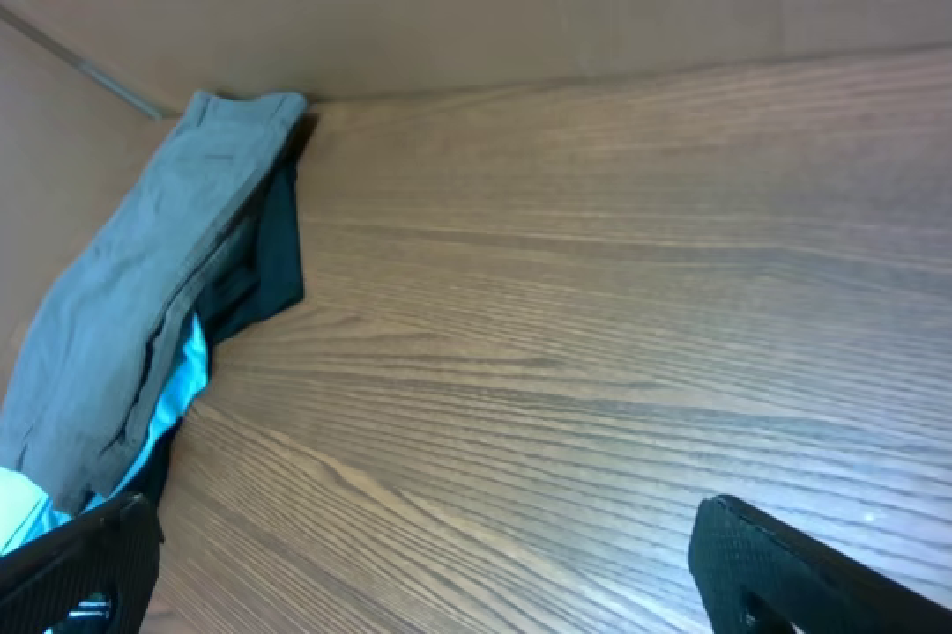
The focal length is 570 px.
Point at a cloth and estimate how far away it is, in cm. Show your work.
Position in the image: (166, 254)
Endpoints: (28, 476), (304, 107)
Size in the image = √((304 - 28)² + (476 - 107)²) = 461 px
Physical size ≈ 51.1 cm
Distance = focal length × physical size / size in the image = 570 × 51.1 / 461 = 63.2 cm
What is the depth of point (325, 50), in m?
0.595
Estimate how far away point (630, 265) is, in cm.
39.6
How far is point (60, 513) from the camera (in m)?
0.557
